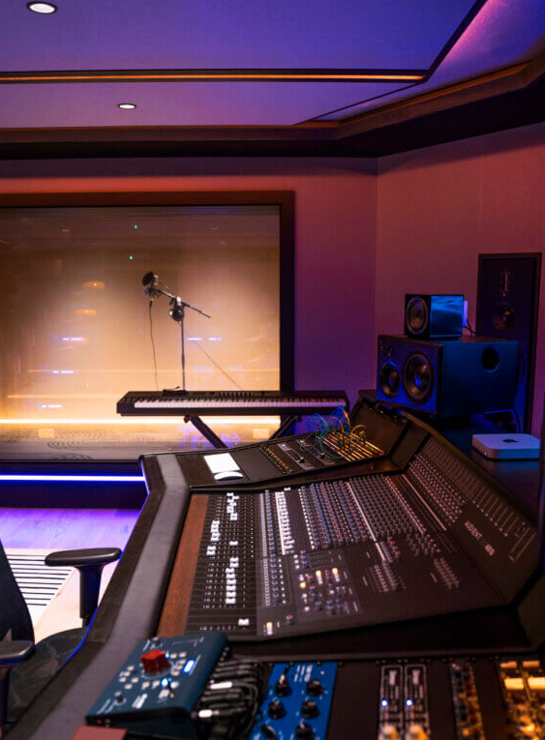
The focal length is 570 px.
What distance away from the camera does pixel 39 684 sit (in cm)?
153

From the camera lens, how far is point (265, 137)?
3.84 m

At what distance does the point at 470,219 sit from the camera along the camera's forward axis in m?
3.76

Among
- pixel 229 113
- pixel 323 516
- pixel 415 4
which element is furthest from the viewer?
pixel 229 113

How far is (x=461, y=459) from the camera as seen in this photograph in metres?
1.62

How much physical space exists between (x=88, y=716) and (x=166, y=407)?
2.94m

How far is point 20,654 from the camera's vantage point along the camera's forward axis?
1.27 meters

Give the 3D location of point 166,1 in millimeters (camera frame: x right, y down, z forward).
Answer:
(-376, -1314, 2062)

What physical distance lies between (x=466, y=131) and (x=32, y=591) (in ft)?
12.1

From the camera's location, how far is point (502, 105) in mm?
3071

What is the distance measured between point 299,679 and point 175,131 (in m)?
3.66

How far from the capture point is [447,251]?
392 centimetres

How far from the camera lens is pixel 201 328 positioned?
5982 millimetres

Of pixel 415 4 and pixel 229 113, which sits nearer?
pixel 415 4

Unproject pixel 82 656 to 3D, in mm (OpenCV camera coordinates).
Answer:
(-350, 528, 1053)

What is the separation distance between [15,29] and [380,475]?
2219mm

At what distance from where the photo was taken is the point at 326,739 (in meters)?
0.83

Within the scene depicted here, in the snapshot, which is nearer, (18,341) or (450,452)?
(450,452)

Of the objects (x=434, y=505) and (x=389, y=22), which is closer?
(x=434, y=505)

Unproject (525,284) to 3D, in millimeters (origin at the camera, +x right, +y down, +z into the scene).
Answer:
(1502, -506, 3419)

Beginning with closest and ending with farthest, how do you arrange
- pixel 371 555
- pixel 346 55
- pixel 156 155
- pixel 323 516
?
pixel 371 555
pixel 323 516
pixel 346 55
pixel 156 155

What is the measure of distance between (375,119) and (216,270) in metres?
2.67

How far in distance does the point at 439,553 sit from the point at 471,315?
9.11 feet
